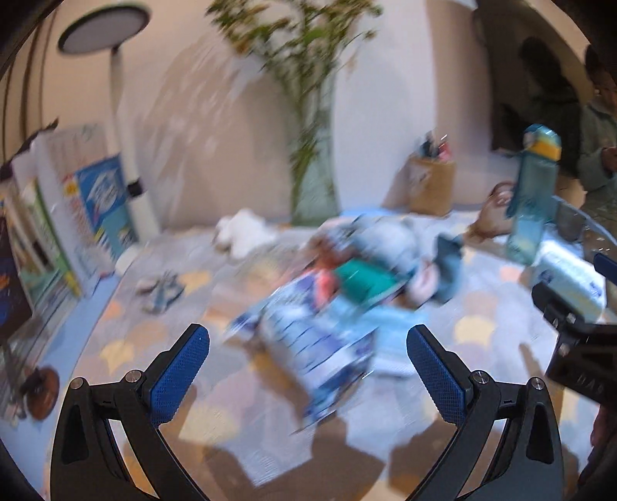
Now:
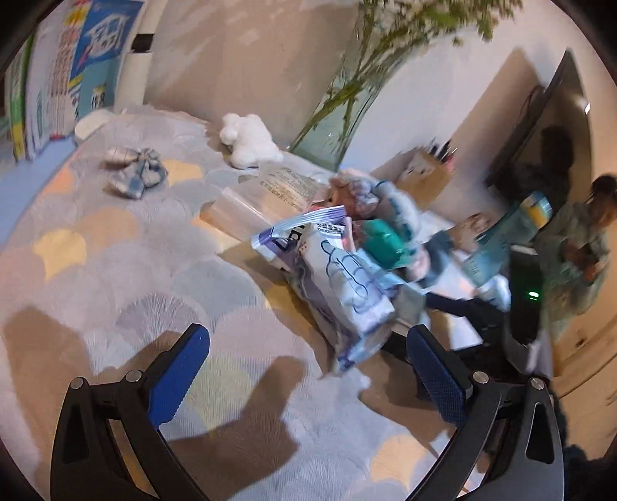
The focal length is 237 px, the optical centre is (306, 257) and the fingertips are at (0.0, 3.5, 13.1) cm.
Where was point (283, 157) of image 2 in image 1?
[275, 237]
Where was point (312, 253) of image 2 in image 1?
[263, 329]
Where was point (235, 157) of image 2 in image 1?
[233, 254]
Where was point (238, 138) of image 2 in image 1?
[232, 238]
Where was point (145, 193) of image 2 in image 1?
[168, 306]
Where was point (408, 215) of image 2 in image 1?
[385, 242]
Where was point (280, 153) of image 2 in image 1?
[271, 234]
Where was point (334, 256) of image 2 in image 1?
[278, 327]
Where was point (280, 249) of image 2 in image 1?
[252, 329]
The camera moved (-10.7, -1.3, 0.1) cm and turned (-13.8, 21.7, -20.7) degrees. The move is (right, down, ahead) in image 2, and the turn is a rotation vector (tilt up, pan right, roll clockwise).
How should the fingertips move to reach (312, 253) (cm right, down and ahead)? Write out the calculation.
In image 1: (263, 329)
Lens distortion: small
Corrected for the turn = (263, 329) rotated by (13.8, -21.7, 20.7) degrees = (147, 237)
Parallax in x = 147 - 312 = -165 px
Pixels from centre = 147 - 306 = -159 px
Depth = (focal length × move right - pixels from centre × move ahead) / parallax = (237 × (-10.7) - (-159) × 0.1) / (-165) = (-2535.9 - (-15.9)) / (-165) = -2520 / (-165) = 15.3 cm
Right of the camera = (x - centre x) × depth / focal length = (312 - 306) × 15.3 / 237 = 0.4 cm
Down from the camera = (y - centre y) × depth / focal length = (253 - 257) × 15.3 / 237 = -0.3 cm
From the fingertips = (right, down, depth) - fingertips = (0.4, -0.3, 15.3) - (0.0, 3.5, 13.1) = (0.4, -3.8, 2.2) cm
Between the fingers? no
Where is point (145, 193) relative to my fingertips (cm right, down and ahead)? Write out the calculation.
In image 1: (168, 306)
Lens distortion: noticeable, but triangulation still works here
Corrected for the turn = (168, 306) rotated by (13.8, -21.7, 20.7) degrees = (2, 163)
Parallax in x = 2 - 145 = -143 px
Pixels from centre = 2 - 306 = -304 px
Depth = (focal length × move right - pixels from centre × move ahead) / parallax = (237 × (-10.7) - (-304) × 0.1) / (-143) = (-2535.9 - (-30.4)) / (-143) = -2505.5 / (-143) = 17.5 cm
Right of the camera ≈ -14.7 cm
Down from the camera ≈ -5.9 cm
From the fingertips = (right, down, depth) - fingertips = (-14.7, -5.9, 17.5) - (0.0, 3.5, 13.1) = (-14.7, -9.4, 4.4) cm
Between the fingers? no
